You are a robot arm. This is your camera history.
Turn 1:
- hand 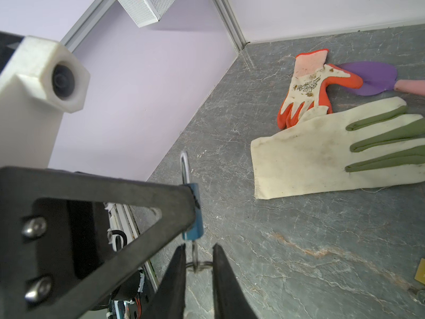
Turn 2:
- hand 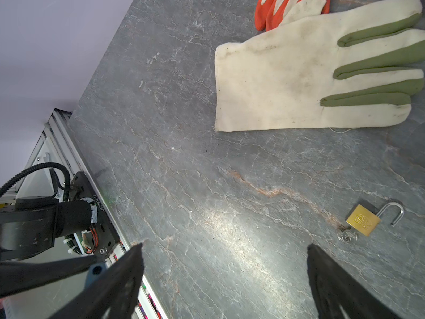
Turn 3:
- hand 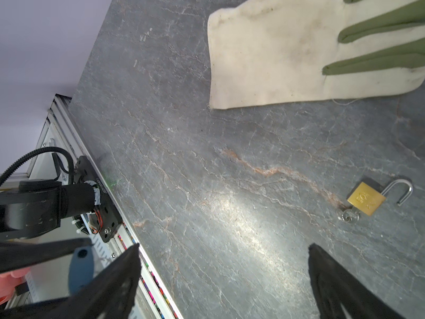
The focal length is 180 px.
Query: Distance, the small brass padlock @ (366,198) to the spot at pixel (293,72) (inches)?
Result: 6.2 inches.
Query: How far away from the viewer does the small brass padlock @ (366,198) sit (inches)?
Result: 7.0 inches.
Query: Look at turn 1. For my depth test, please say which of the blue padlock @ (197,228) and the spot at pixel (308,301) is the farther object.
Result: The spot at pixel (308,301).
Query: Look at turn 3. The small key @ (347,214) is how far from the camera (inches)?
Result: 7.5 inches.
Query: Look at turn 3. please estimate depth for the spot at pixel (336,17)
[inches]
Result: 7.3 inches.
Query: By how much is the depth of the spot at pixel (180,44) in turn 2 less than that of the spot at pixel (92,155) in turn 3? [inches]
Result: 3.9 inches.
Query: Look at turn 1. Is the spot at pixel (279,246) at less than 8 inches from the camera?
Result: No.
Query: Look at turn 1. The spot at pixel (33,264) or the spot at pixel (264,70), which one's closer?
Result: The spot at pixel (33,264).
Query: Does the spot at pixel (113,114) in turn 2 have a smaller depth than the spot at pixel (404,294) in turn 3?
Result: No.
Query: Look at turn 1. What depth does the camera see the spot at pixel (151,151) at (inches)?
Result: 25.5 inches.
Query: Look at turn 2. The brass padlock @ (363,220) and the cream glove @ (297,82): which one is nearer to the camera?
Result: The brass padlock.
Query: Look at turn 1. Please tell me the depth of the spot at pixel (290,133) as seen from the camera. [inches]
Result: 14.4 inches.
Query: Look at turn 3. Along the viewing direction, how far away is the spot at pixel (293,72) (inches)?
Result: 8.4 inches.
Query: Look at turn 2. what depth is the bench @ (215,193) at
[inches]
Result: 11.5 inches.
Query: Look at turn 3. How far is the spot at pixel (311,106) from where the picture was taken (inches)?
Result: 8.3 inches.
